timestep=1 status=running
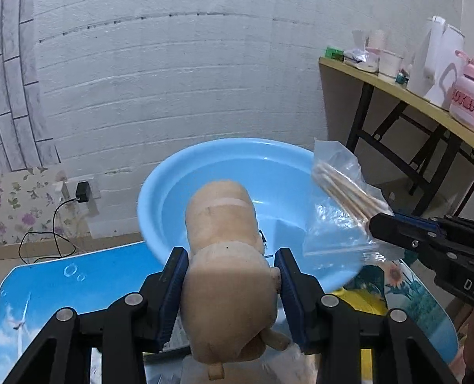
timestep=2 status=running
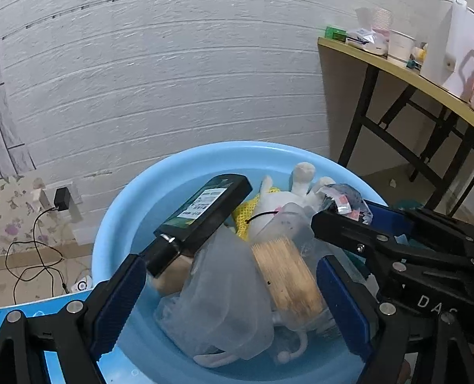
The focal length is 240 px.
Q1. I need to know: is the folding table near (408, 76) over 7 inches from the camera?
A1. Yep.

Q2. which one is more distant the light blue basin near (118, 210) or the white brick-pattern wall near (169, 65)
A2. The white brick-pattern wall.

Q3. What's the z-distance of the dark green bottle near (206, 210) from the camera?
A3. 7.8 inches.

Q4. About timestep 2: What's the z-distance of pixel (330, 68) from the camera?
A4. 26.9 inches.

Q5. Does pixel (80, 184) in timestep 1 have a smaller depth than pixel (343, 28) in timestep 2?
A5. Nope.

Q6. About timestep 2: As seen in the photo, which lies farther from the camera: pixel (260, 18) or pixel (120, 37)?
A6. Pixel (260, 18).

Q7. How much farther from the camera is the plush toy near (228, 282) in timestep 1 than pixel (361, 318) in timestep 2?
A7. 1.0 inches.

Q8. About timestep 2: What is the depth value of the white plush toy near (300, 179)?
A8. 9.7 inches.

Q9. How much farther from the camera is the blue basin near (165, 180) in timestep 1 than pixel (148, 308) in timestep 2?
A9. 4.7 inches.

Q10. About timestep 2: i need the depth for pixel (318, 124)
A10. 32.8 inches.

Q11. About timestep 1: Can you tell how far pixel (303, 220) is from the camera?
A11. 13.4 inches.

